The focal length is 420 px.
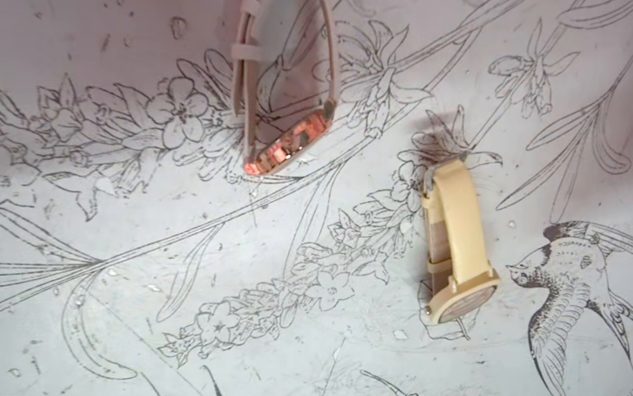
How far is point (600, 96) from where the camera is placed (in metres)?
0.20

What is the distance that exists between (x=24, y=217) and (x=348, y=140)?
121mm

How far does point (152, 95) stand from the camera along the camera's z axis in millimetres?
147

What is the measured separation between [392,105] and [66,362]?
162 millimetres

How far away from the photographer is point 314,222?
180 millimetres

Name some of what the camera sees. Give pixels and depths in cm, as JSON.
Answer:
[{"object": "pink-strapped watch", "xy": [288, 65], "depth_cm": 15.6}, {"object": "cream-yellow watch", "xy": [458, 249], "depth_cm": 17.5}]

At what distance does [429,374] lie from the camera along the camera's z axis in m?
0.23

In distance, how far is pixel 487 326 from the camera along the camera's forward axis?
0.23m

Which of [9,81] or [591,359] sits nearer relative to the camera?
[9,81]

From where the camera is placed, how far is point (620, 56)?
199mm

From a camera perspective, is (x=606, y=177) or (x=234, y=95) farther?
(x=606, y=177)

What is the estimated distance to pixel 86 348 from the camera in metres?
0.17

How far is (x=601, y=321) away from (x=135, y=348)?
26.3 centimetres

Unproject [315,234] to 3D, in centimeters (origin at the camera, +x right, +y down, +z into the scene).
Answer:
(-0.1, 1.5, 18.2)

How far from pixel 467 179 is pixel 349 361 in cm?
10.2

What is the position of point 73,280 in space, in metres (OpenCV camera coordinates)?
(-0.091, 0.029, 0.158)

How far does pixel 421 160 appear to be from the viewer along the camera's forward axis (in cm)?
18.6

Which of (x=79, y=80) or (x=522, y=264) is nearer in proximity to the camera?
(x=79, y=80)
